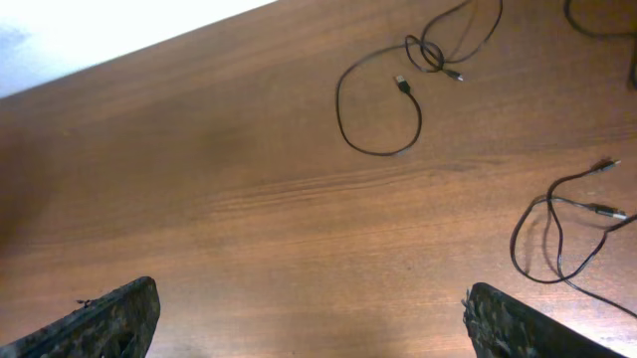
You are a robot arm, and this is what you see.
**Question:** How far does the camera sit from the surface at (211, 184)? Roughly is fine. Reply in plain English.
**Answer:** The surface at (211, 184) sits about 598mm away.

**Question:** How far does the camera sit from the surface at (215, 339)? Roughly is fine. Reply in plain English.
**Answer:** The surface at (215, 339) sits about 526mm away.

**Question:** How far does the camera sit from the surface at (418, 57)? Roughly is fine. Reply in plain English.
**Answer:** The surface at (418, 57) sits about 543mm away.

